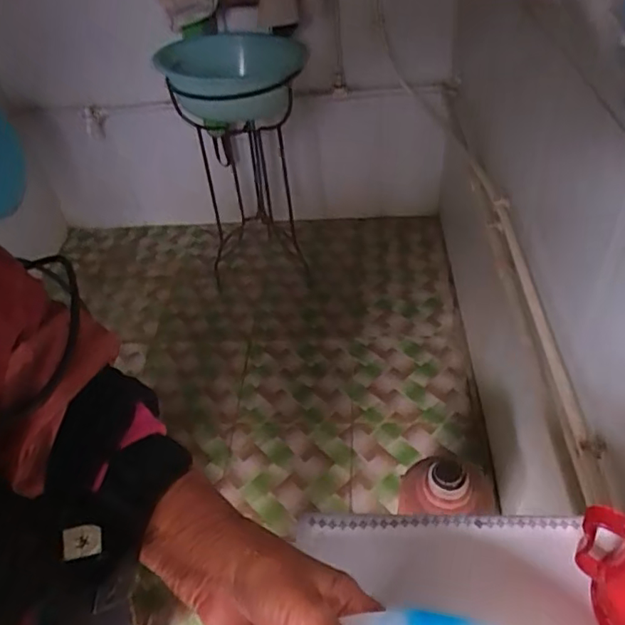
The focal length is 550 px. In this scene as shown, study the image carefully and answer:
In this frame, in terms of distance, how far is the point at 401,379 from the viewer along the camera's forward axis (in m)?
1.467

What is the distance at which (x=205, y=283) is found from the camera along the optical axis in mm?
1840

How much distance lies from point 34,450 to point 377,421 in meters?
1.101

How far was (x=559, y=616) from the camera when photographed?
377 millimetres

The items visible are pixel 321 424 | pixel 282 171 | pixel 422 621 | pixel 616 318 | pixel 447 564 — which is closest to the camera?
pixel 422 621

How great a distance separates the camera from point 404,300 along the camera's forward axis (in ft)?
5.558

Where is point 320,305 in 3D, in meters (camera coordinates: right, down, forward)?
(0.026, -0.024, 1.777)

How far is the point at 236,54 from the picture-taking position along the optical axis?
4.881ft

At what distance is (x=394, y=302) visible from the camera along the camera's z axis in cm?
166.9

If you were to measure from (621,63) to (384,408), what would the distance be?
120.3 cm

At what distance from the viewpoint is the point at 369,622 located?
299mm

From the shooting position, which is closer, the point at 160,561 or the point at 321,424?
the point at 160,561

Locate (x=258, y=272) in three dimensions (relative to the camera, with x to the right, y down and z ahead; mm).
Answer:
(-182, -134, 1878)

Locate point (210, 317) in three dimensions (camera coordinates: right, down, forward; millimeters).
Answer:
(-322, 15, 1745)

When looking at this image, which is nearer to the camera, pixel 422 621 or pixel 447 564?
pixel 422 621

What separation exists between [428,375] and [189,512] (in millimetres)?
1222

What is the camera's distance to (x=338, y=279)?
5.883 ft

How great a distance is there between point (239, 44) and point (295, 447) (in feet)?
3.507

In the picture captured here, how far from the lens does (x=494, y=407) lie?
4.789 ft

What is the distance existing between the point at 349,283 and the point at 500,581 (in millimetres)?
1350

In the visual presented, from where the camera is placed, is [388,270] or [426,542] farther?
[388,270]

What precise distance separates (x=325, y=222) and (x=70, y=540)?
177.3 cm

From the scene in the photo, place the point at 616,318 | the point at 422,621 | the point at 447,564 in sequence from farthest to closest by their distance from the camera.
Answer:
the point at 616,318
the point at 447,564
the point at 422,621
